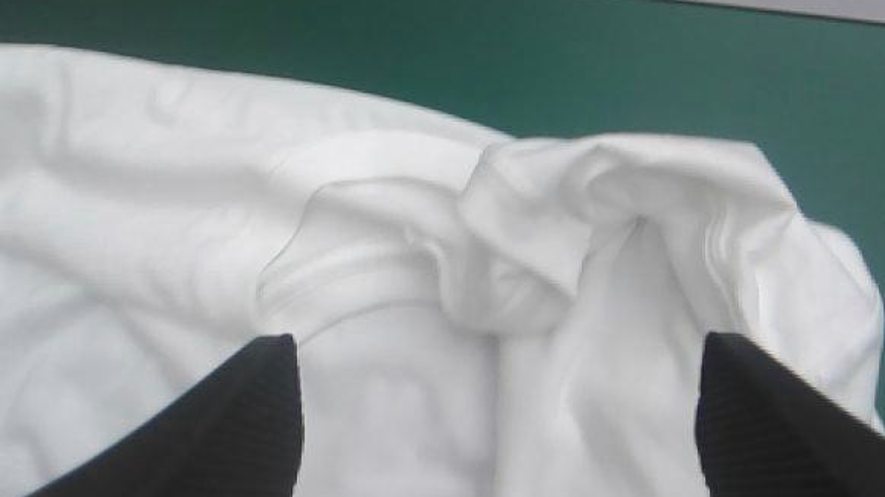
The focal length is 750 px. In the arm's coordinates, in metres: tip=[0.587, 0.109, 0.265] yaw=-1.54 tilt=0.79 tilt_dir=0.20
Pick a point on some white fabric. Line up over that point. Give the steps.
White fabric: at (498, 304)
Where the gripper would land: (562, 462)
Error right in the image ~ -0.022 m
Error up in the image ~ 0.057 m
Image right, in the arm's axes = (cos(yaw), sin(yaw)) = (cos(-1.54), sin(-1.54)) = (0.031, -1.000)
Image up, in the arm's axes = (-sin(yaw), cos(yaw)) = (1.000, 0.031)
Move = error right * image right + error up * image up = -0.022 * (0.031, -1.000) + 0.057 * (1.000, 0.031) = (0.056, 0.024) m
Goal = tip + move = (0.587, 0.109) + (0.056, 0.024) = (0.643, 0.133) m
Length of the move = sqrt(0.056**2 + 0.024**2) = 0.061 m
Lined up already (within 0.02 m)? 0.061 >= 0.02, so no
